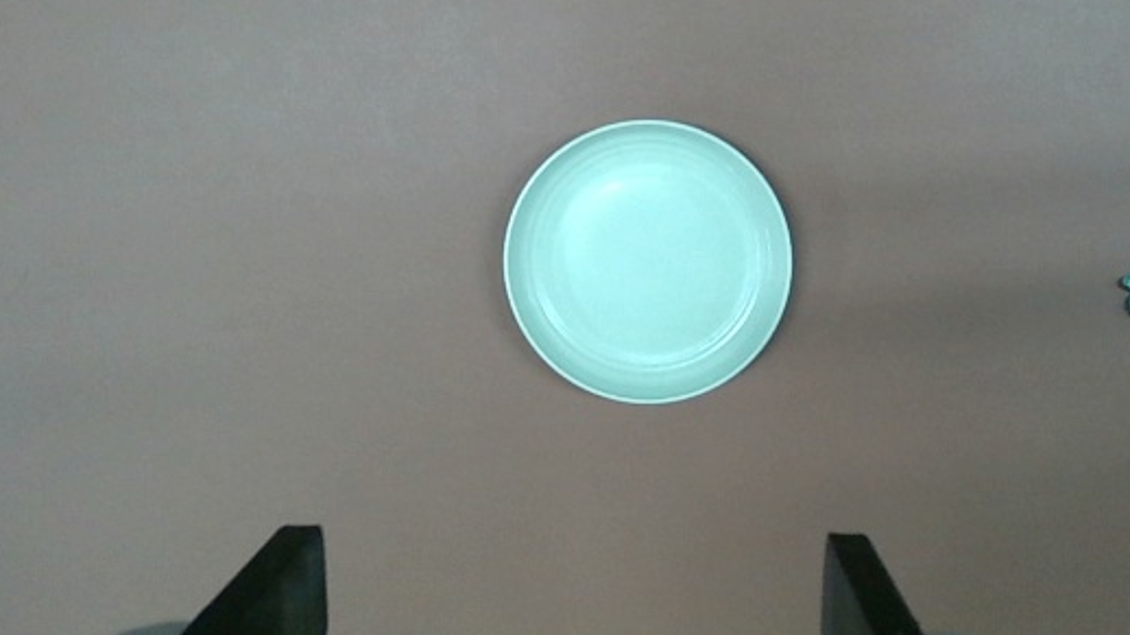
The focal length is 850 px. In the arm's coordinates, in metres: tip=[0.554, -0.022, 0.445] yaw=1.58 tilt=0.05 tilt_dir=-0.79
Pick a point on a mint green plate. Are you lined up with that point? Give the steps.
Mint green plate: pixel (646, 252)
Going straight down, the gripper lands at: (640, 264)
Offset right in the image ~ 0.004 m
Offset up in the image ~ 0.009 m
Image right, in the arm's axes = (cos(yaw), sin(yaw)) = (cos(1.58), sin(1.58)) = (-0.009, 1.000)
Image up, in the arm's axes = (-sin(yaw), cos(yaw)) = (-1.000, -0.009)
Move = offset right * image right + offset up * image up = 0.004 * (-0.009, 1.000) + 0.009 * (-1.000, -0.009) = (-0.009, 0.004) m
New position = tip + move = (0.554, -0.022) + (-0.009, 0.004) = (0.545, -0.018) m
Distance to move = sqrt((-0.009)**2 + 0.004**2) = 0.010 m
Lined up (within 0.02 m)? 0.010 < 0.02, so yes
